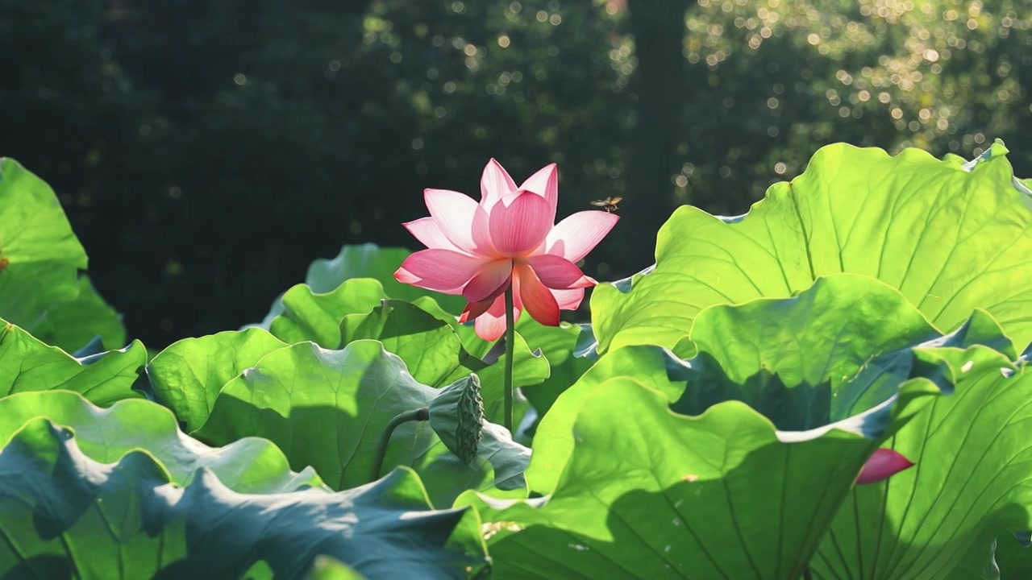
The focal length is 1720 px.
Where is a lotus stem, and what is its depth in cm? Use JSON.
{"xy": [509, 359], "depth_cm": 179.7}
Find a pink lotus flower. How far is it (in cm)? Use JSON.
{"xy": [504, 250], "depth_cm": 182.5}
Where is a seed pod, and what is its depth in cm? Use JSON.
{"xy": [459, 417], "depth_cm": 163.3}
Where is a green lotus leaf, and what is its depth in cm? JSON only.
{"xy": [788, 366], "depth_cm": 159.7}
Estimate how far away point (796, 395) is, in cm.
158.6
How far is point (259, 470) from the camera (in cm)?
151.9
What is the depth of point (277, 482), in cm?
151.3
